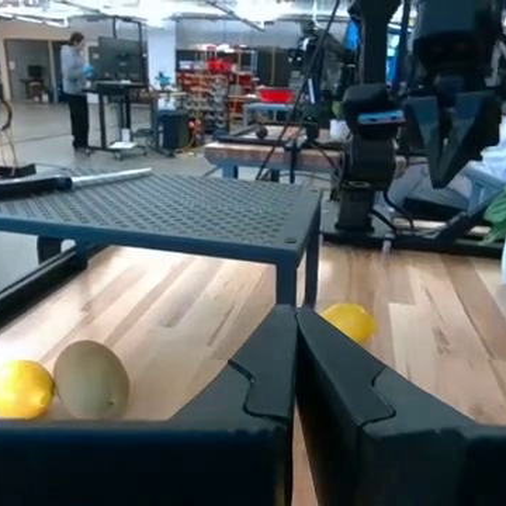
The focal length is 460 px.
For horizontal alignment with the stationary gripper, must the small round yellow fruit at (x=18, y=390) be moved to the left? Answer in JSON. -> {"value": false}
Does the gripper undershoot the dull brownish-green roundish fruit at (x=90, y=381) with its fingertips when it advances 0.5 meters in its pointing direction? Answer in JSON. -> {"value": false}
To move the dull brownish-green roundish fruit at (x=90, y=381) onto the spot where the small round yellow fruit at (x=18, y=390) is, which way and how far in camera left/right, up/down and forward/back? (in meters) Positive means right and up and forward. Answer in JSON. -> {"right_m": -0.054, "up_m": -0.004, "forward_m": -0.010}
